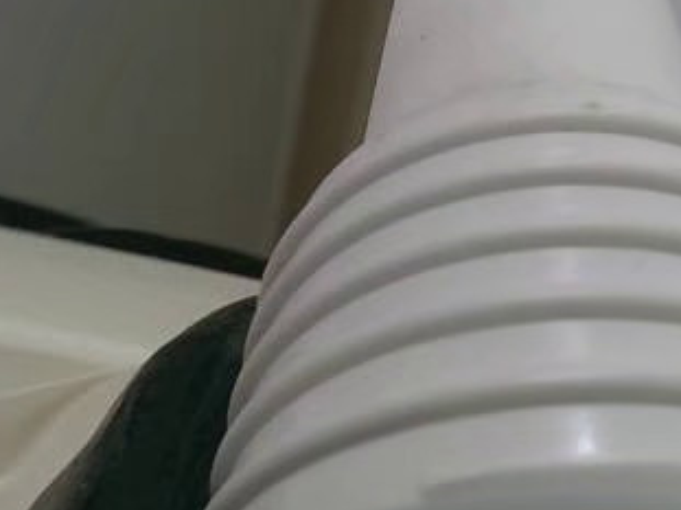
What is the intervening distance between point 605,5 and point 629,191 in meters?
0.03

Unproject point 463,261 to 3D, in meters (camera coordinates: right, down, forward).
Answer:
(0.008, 0.000, 0.055)

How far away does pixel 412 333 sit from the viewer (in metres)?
0.05

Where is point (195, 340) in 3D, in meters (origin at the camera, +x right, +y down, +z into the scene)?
(-0.012, 0.007, 0.075)

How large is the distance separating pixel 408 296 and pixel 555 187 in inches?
0.47

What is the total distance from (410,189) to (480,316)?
1.1 cm

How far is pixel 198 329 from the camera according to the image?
0.250ft

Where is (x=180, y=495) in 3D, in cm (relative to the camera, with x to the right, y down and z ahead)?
(-1.1, 1.6, 6.3)

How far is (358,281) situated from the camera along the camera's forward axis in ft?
0.19

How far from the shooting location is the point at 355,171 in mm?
64

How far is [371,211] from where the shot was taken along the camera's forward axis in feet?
0.20

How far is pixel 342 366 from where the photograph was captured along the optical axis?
2.22 inches

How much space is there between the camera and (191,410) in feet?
0.23

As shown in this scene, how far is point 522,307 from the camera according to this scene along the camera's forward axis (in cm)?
5.2

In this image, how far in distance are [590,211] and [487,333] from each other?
1.0cm

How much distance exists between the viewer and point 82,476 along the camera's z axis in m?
0.07
